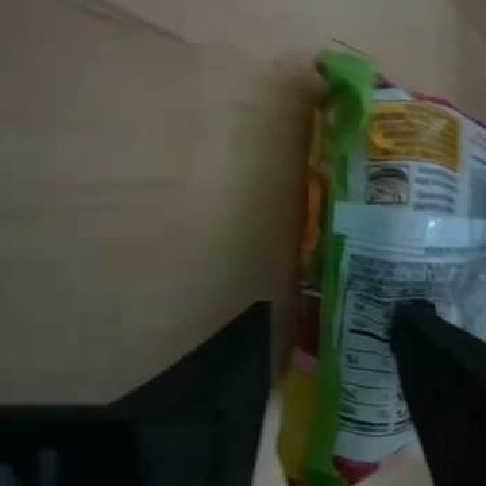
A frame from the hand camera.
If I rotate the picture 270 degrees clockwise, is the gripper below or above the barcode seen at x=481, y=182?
Below
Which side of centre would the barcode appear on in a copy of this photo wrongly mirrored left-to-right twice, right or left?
Right
